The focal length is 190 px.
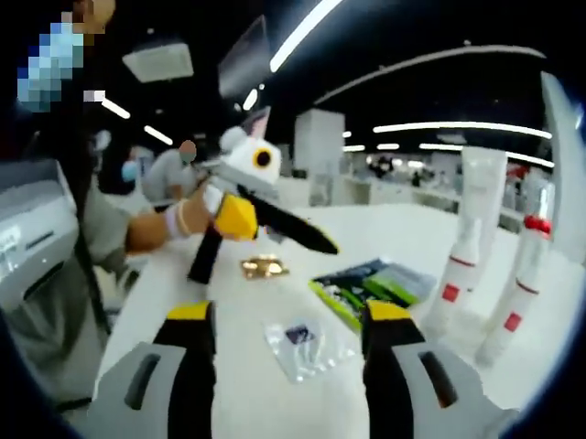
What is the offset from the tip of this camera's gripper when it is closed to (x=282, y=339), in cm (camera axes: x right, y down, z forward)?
(-1.8, 5.1, 2.1)

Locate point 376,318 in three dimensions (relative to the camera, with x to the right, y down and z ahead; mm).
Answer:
(43, 49, 81)

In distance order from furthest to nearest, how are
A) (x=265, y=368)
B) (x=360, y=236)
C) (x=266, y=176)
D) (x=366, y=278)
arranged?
1. (x=360, y=236)
2. (x=366, y=278)
3. (x=266, y=176)
4. (x=265, y=368)

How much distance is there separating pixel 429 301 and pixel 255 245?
306 mm

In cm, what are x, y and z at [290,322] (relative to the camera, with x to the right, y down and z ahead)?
(0.0, 10.0, 17.1)

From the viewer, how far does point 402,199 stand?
242.3cm

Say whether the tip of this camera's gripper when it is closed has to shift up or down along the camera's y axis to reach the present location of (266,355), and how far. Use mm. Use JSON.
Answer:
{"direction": "down", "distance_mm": 55}

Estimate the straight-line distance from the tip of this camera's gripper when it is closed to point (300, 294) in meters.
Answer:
0.097

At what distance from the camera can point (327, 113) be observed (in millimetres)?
4160

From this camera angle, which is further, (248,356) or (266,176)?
(266,176)

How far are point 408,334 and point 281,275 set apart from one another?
0.680 ft

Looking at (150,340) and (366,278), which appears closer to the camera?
(150,340)

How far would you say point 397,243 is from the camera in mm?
373

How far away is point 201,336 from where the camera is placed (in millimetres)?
68

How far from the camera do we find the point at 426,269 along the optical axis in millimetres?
254

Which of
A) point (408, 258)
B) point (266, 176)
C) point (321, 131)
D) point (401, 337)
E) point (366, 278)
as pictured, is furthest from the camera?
point (321, 131)

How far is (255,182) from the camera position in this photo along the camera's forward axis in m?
0.183

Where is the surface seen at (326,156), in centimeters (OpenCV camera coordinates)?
(84.7, -147.7, 437.5)

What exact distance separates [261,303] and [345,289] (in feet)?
0.336

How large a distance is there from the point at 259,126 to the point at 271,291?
791 mm

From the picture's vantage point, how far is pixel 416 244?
36.3 centimetres

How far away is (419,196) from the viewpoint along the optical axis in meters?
2.232

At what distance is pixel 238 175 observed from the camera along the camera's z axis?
0.594ft

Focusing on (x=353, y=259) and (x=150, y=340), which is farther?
(x=353, y=259)

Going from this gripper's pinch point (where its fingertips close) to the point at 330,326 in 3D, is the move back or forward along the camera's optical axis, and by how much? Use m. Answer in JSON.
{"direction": "forward", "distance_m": 0.036}

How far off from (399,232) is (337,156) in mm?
4368

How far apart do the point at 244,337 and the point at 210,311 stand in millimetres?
82
